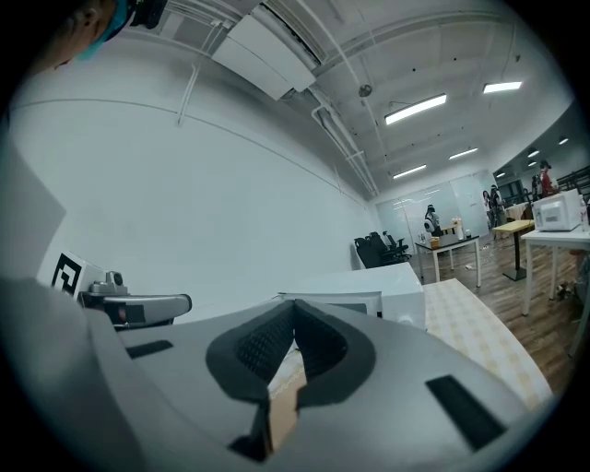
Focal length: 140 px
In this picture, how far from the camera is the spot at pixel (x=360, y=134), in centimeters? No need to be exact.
284 cm
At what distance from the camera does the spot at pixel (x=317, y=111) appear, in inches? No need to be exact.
57 in
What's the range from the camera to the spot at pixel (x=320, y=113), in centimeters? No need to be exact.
148 cm
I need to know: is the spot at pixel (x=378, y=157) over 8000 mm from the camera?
No
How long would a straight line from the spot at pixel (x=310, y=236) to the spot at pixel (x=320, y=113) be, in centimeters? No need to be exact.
162 cm
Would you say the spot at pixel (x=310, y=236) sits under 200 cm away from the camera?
Yes
